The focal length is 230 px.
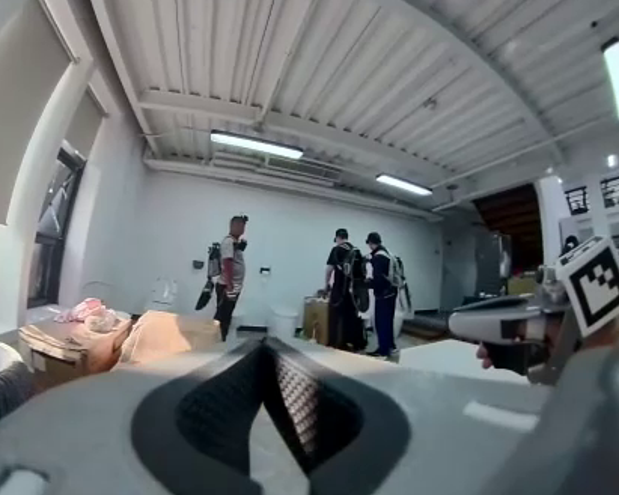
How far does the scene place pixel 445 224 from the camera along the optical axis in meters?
5.840

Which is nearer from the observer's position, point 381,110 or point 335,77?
point 335,77

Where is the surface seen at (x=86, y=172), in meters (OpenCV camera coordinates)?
(-2.252, -0.749, 1.549)

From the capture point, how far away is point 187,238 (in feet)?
10.914

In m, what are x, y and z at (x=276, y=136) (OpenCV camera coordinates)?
(-0.417, -1.535, 2.871)

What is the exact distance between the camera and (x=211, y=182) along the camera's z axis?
3.559 metres

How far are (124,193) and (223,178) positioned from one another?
170.8cm

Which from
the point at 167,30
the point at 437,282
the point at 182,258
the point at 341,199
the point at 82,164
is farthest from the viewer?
the point at 437,282

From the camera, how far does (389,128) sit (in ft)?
8.629

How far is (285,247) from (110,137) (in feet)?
10.269

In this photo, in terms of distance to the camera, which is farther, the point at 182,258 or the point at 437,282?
the point at 437,282

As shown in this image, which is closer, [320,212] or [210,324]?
[210,324]

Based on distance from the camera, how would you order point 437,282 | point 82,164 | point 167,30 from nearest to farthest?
point 167,30 → point 82,164 → point 437,282

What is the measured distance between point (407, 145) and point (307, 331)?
10.649ft

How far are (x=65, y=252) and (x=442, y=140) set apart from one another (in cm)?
464.4

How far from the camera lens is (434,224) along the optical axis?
19.072 ft

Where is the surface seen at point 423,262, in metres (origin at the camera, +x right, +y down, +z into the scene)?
(2.807, 0.392, 5.475)

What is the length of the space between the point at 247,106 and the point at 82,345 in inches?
104.56

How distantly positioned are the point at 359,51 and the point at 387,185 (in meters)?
2.991

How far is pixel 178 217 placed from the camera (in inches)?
129.10

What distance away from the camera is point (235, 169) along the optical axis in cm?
334.2

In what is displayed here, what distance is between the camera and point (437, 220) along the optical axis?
544.1 centimetres

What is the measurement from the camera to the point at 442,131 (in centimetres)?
257.3
